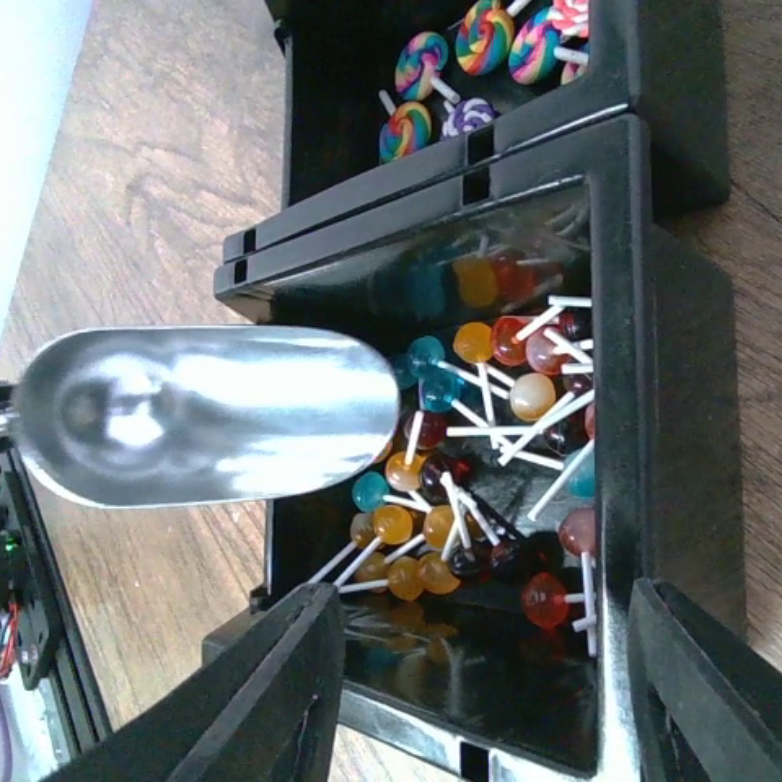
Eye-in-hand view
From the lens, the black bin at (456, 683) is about 145mm away.
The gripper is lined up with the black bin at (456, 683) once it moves 6mm left and 50mm down.
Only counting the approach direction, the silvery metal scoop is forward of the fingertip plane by 111mm.
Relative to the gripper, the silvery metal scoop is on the left.
